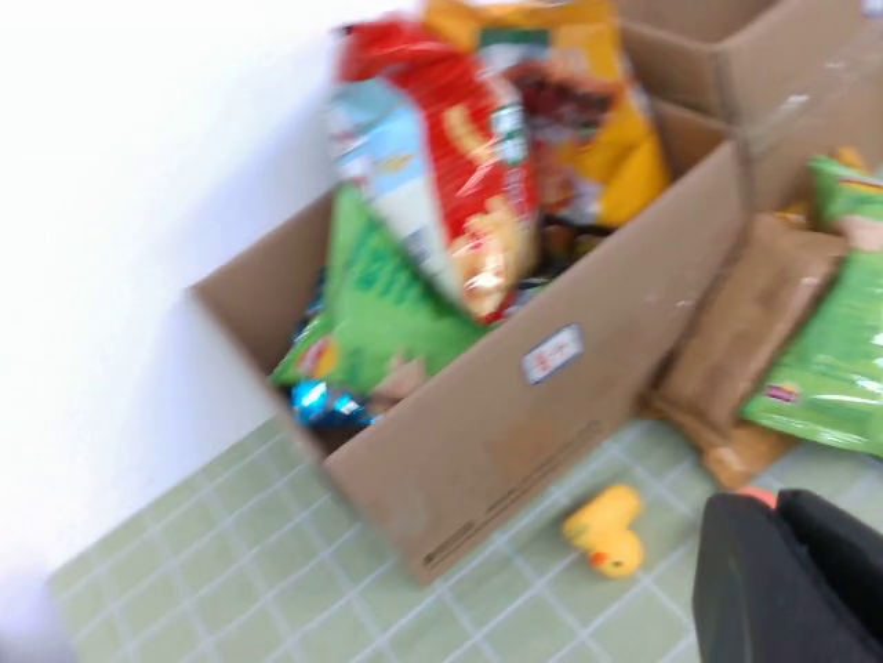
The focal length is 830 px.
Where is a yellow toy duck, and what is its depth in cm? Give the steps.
Location: (599, 531)
Opposite edges: (591, 501), (639, 564)
Apparent span = √((639 − 591)² + (564 − 501)²) = 79 px
Real span ≈ 4.3 cm
Depth = focal length × real span ÷ apparent span = 830 × 4.3 ÷ 79 = 45.2 cm
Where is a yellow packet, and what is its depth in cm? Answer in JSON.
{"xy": [599, 159], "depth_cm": 48.8}
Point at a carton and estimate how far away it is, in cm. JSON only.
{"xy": [473, 445], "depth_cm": 46.1}
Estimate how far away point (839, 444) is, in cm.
45.9
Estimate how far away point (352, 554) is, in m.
0.553
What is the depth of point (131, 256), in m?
0.530
